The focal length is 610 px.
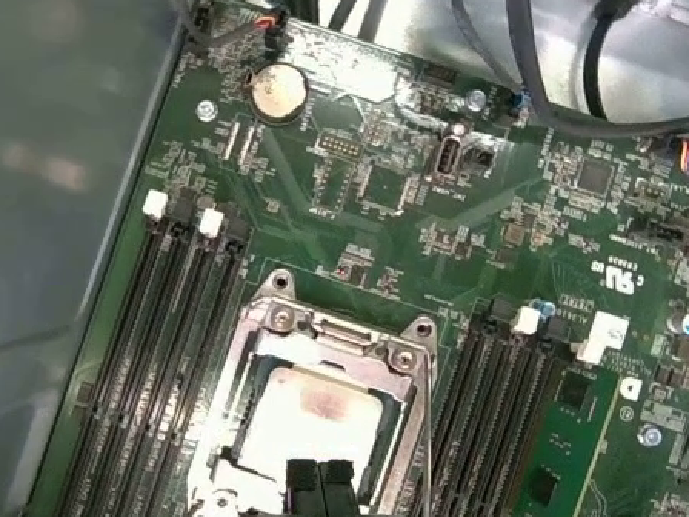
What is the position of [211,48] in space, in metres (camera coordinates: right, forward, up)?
(-0.050, 0.225, 0.079)

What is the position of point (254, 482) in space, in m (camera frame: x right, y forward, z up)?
(-0.032, 0.217, -0.080)

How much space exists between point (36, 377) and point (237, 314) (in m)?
0.07

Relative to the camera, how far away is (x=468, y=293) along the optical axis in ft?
0.76

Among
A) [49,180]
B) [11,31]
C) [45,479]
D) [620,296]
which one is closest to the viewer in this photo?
[11,31]

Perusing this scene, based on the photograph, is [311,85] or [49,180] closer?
[49,180]

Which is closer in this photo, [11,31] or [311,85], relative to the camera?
[11,31]

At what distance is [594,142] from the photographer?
0.24 meters

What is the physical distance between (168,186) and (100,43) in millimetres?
73

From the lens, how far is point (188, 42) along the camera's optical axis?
22.4 centimetres

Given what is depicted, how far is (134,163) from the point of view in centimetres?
21.5

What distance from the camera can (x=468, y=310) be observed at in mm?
232

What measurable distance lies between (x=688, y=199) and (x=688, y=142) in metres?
0.03

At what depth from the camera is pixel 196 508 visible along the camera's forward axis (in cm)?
21.9

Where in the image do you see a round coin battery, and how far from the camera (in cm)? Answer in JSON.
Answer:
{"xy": [276, 91], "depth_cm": 22.1}

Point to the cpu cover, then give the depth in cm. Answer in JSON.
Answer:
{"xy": [334, 334], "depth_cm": 22.1}

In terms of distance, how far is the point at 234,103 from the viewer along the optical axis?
0.23 metres

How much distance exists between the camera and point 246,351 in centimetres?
22.1

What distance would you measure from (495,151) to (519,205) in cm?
2.2
